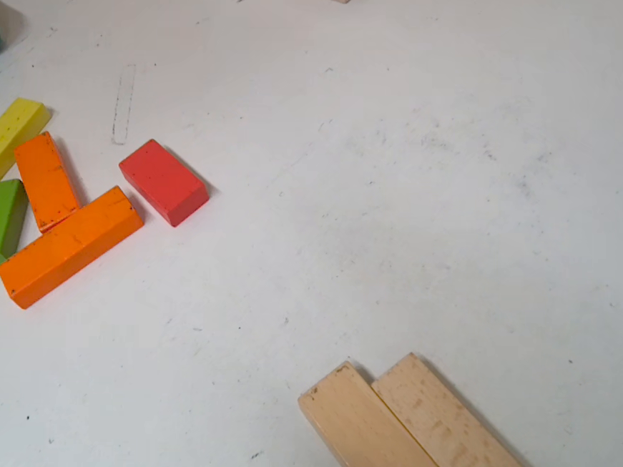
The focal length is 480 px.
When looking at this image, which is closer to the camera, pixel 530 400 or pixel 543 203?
pixel 530 400

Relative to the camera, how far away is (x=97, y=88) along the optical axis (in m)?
0.388

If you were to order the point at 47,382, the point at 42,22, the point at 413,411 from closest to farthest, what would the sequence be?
the point at 413,411, the point at 47,382, the point at 42,22

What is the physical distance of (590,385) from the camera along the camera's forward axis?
0.228 m

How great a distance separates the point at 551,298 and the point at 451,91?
0.492ft

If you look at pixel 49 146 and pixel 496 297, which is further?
pixel 49 146

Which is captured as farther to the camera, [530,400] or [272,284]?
[272,284]

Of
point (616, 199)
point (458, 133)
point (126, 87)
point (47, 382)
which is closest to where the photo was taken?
point (47, 382)

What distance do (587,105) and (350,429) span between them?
0.240 meters

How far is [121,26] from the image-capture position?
1.435ft

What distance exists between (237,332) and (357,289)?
67mm

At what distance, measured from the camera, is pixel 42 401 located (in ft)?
0.762

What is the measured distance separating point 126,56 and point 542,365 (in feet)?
1.220

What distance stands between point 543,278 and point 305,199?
0.132 m

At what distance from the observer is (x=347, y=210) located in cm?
29.4

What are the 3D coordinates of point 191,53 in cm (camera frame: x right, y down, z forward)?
(-10.1, -13.6, 40.0)

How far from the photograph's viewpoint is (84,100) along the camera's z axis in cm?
38.0

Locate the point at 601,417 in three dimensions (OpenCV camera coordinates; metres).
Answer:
(0.121, 0.075, 0.221)

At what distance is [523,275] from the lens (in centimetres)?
26.2

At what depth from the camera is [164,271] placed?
277mm

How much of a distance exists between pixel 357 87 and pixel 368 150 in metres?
0.058

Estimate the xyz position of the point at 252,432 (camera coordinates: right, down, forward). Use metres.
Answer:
(-0.029, 0.089, 0.220)

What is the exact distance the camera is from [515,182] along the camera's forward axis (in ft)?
0.977
